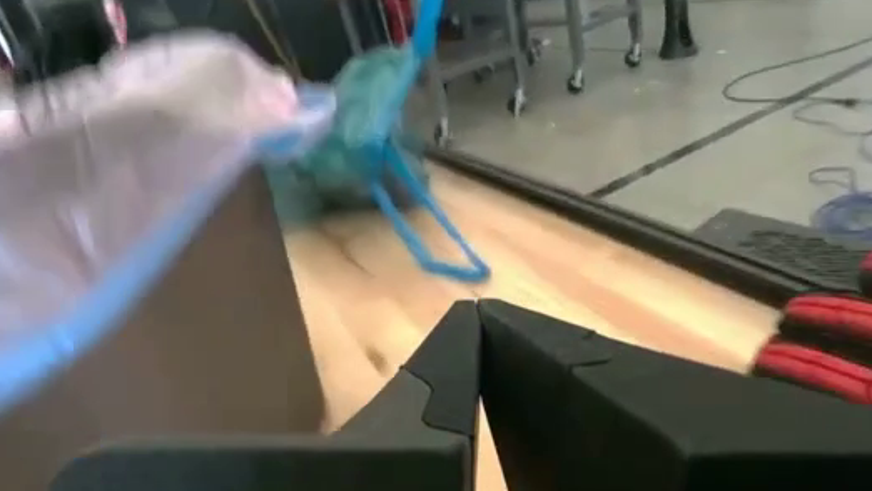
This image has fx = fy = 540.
the red glove located at (x=866, y=373) offset above or below gripper aim (wrist camera):
Down 8.1 cm.
required lateral move for the bin located at (x=137, y=361):
Left.
the red glove located at (x=866, y=373) horizontal offset from tool tip:
Right 17.6 cm.
